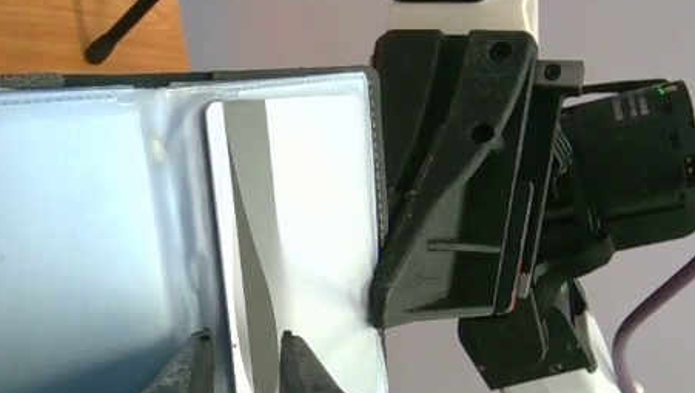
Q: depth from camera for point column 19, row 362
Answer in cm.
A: 10.9 cm
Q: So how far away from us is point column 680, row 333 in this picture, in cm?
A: 70.9 cm
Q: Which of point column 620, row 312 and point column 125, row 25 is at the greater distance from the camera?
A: point column 620, row 312
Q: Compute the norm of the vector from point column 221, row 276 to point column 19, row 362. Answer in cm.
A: 4.9 cm
